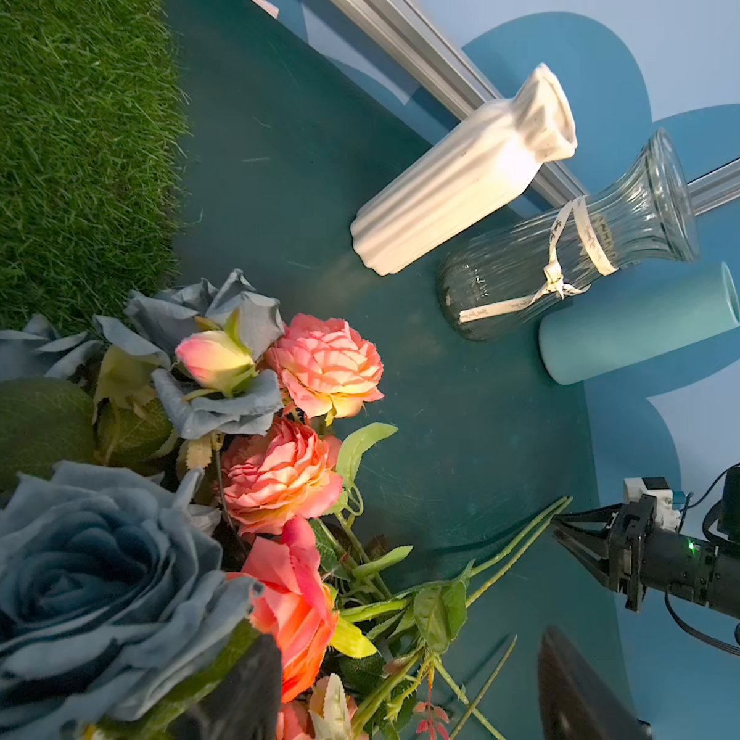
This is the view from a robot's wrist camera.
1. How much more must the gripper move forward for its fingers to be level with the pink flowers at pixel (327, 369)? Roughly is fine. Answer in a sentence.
Along the tool axis, the pink flowers at pixel (327, 369) sits beyond the tool tip by 6 in.
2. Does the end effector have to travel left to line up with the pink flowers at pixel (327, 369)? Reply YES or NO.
YES.
